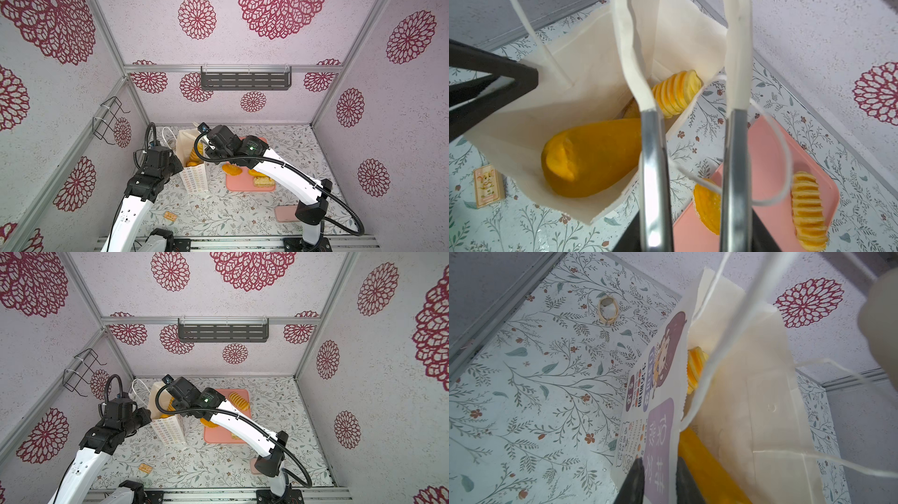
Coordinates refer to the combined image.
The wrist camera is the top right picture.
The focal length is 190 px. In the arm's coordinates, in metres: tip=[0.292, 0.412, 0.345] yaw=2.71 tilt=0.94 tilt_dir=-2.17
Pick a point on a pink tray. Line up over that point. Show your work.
Pink tray: at (768, 148)
Spot straight below the gripper: (694, 210)
Gap right in the image: about 0.260 m
Gap up in the image: about 0.112 m
Image right, in the arm's axes = (cos(yaw), sin(yaw)) = (cos(2.71), sin(2.71)) = (-0.908, 0.418)
Image up, in the arm's axes = (-sin(yaw), cos(yaw)) = (-0.418, -0.908)
Move = gap right * image right + gap up * image up = 0.260 * (-0.908, 0.418) + 0.112 * (-0.418, -0.908) = (-0.283, 0.007) m
Goal = tip + move = (0.292, 0.412) + (-0.283, 0.007) = (0.009, 0.419) m
Length of the move = sqrt((-0.283)^2 + 0.007^2) = 0.283 m
Lined up before moving (within 0.02 m)? 0.283 >= 0.02, so no
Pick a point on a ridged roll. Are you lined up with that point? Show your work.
Ridged roll: at (809, 210)
Spot straight below the gripper: (694, 210)
Gap right in the image: about 0.314 m
Gap up in the image: about -0.016 m
Image right, in the arm's axes = (cos(yaw), sin(yaw)) = (cos(2.71), sin(2.71)) = (-0.908, 0.418)
Image up, in the arm's axes = (-sin(yaw), cos(yaw)) = (-0.418, -0.908)
Move = gap right * image right + gap up * image up = 0.314 * (-0.908, 0.418) + (-0.016) * (-0.418, -0.908) = (-0.278, 0.146) m
Goal = tip + move = (0.292, 0.412) + (-0.278, 0.146) = (0.014, 0.558) m
Length of the move = sqrt((-0.278)^2 + 0.146^2) = 0.314 m
Lined up (within 0.02 m)? 0.314 >= 0.02, so no
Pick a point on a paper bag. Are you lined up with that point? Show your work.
Paper bag: at (590, 65)
Spot straight below the gripper: (694, 210)
Gap right in the image: about -0.096 m
Gap up in the image: about 0.129 m
Image right, in the arm's axes = (cos(yaw), sin(yaw)) = (cos(2.71), sin(2.71)) = (-0.908, 0.418)
Image up, in the arm's axes = (-sin(yaw), cos(yaw)) = (-0.418, -0.908)
Move = gap right * image right + gap up * image up = -0.096 * (-0.908, 0.418) + 0.129 * (-0.418, -0.908) = (0.033, -0.157) m
Goal = tip + move = (0.292, 0.412) + (0.033, -0.157) = (0.325, 0.255) m
Length of the move = sqrt(0.033^2 + (-0.157)^2) = 0.160 m
Lined up (within 0.02 m)? 0.160 >= 0.02, so no
